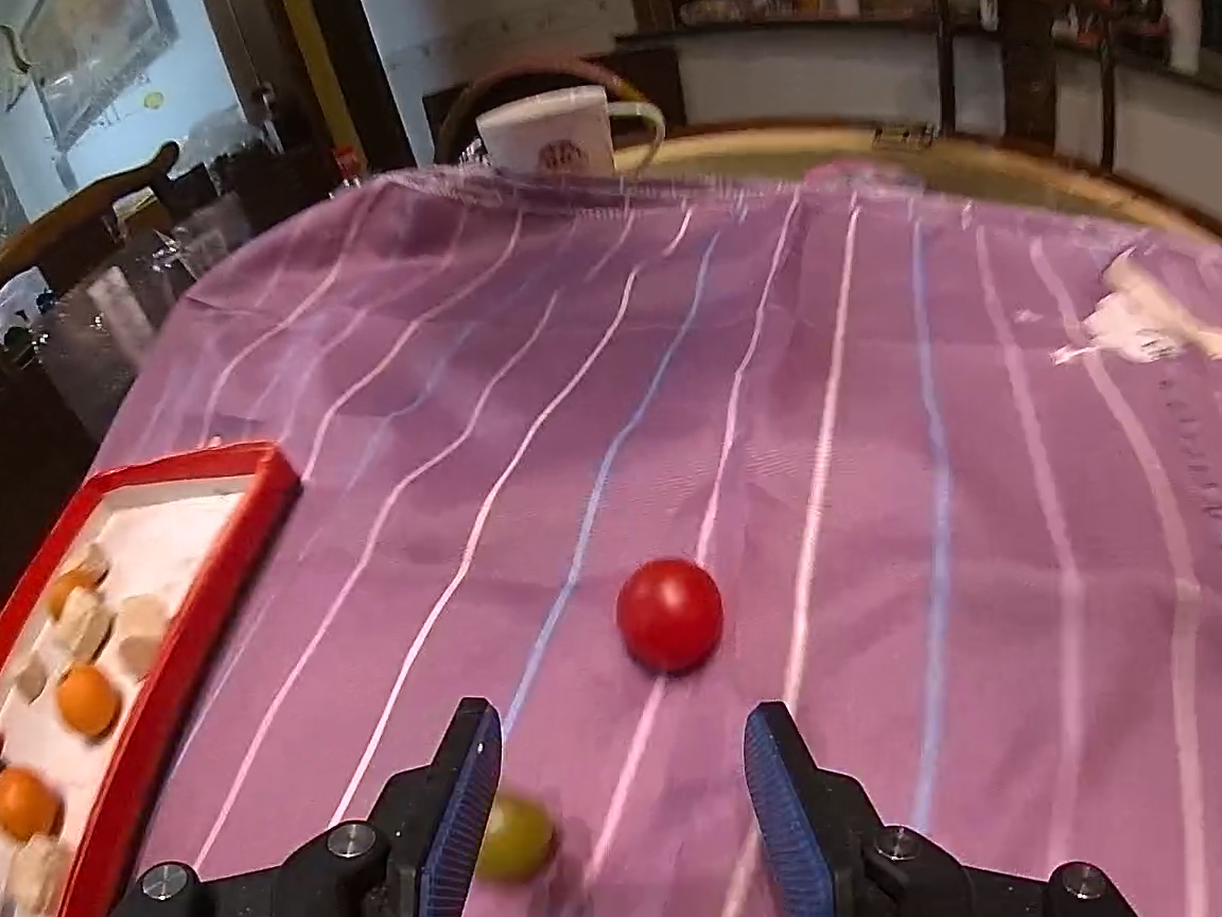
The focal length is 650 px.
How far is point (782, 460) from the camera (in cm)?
22.5
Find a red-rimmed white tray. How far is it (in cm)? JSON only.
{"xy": [182, 525], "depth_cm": 31.0}
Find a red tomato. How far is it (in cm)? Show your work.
Location: (671, 602)
Opposite edges: (648, 563), (693, 666)
Apparent size = √((693 − 648)² + (666 − 563)²) = 112 px
Real size ≈ 3.3 cm
Distance from the camera = focal length × real size / apparent size = 650 × 3.3 / 112 = 19.2 cm
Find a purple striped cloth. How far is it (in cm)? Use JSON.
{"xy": [1054, 602], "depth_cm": 16.5}
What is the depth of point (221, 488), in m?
0.32
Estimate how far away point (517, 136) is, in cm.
40.1
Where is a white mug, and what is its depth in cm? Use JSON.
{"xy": [554, 133], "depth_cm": 40.0}
